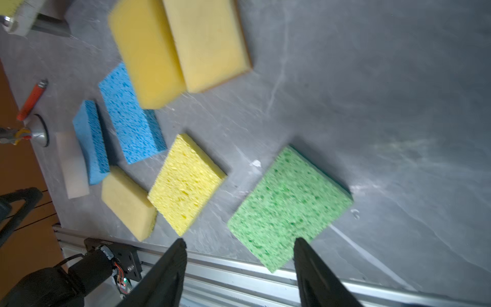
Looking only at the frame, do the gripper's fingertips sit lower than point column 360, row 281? no
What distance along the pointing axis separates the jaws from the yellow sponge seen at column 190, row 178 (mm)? 115 millimetres
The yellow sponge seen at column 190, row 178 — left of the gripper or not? yes
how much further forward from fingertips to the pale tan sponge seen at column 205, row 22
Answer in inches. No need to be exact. 5 inches
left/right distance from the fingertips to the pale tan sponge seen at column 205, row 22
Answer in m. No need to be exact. left by 0.03 metres
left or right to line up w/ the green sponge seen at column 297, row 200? right
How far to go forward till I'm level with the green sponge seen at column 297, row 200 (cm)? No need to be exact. 6 centimetres
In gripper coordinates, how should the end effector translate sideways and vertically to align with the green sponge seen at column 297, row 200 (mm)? right by 56 millimetres, down by 27 millimetres
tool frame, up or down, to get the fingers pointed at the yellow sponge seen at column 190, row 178 down
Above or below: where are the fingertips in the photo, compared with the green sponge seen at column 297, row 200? below
